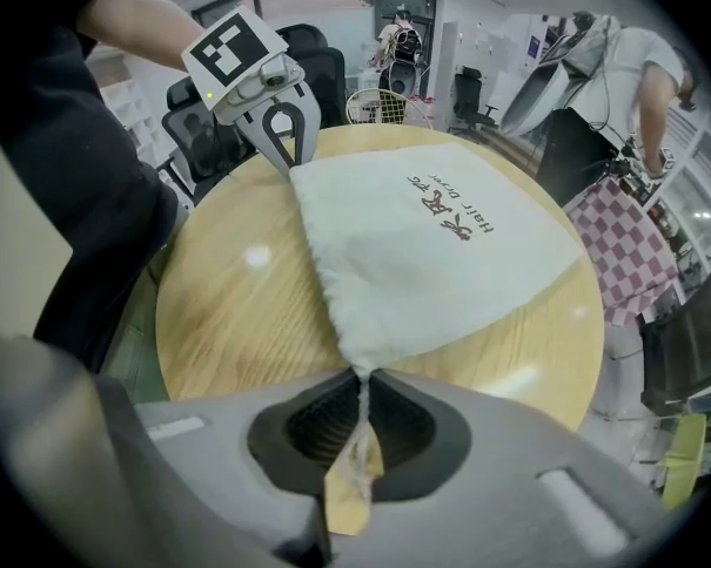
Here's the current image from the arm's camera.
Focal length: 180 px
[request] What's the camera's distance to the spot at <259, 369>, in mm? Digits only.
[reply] 115
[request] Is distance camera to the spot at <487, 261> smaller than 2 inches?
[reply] nope
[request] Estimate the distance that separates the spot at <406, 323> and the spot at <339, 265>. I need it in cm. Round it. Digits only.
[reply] 7
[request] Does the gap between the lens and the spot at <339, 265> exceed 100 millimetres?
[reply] yep
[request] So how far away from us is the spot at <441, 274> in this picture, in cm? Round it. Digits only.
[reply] 13
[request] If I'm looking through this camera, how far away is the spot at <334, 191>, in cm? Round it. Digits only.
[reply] 18
